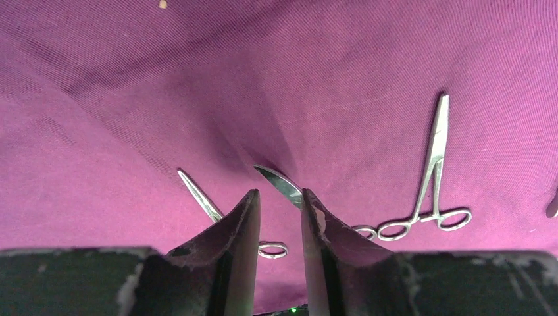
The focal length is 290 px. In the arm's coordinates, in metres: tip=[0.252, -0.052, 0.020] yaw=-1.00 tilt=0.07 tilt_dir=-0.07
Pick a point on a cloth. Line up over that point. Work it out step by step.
Cloth: at (204, 87)
Where the gripper would land: (279, 180)
Gap right in the picture ≈ -0.029 m
Gap up in the picture ≈ 0.061 m
Picture right, in the arm's axes = (cos(yaw), sin(yaw)) = (cos(-1.00), sin(-1.00)) = (0.540, -0.841)
Picture up, in the arm's axes = (-sin(yaw), cos(yaw)) = (0.841, 0.540)
Move = gap right * picture right + gap up * picture up = -0.029 * (0.540, -0.841) + 0.061 * (0.841, 0.540) = (0.036, 0.057) m
New position = tip + move = (0.252, -0.052) + (0.036, 0.057) = (0.288, 0.005) m
Distance to move = sqrt(0.036^2 + 0.057^2) = 0.067 m
Lined up before moving (within 0.02 m)? 0.067 >= 0.02, so no
